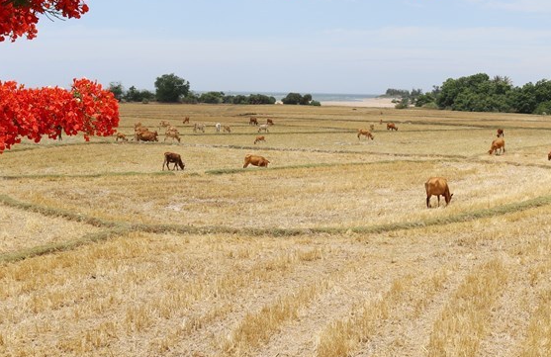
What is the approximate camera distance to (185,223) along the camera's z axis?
19162mm

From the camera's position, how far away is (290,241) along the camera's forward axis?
1660 centimetres

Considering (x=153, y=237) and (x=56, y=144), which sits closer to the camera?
(x=153, y=237)

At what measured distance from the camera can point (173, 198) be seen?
23.8 m

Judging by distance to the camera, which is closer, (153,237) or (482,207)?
(153,237)

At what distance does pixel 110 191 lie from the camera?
24.8m

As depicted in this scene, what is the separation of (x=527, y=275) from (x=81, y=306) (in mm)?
8203

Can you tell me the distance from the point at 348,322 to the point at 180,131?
4972 cm

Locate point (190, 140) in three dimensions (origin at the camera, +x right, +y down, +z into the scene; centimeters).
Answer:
(-626, -276, 4875)

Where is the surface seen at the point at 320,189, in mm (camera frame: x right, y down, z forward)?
(1731, 422, 26528)

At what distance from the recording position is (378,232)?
59.0 feet

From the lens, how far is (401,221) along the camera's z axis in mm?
19326

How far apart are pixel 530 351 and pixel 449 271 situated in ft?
14.5

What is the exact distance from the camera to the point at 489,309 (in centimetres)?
1087

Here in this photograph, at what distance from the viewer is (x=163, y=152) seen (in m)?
39.4

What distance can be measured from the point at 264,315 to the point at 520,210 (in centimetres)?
1355

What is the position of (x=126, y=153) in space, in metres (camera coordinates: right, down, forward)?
(-8.73, -1.44, 38.50)

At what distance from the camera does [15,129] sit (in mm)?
7295

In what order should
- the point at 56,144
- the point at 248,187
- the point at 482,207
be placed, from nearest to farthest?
the point at 482,207 < the point at 248,187 < the point at 56,144

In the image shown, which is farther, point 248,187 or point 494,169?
point 494,169

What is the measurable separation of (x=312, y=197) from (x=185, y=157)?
47.6 feet

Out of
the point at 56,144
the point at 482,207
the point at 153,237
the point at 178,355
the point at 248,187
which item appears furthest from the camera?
the point at 56,144

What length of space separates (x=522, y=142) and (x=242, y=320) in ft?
150
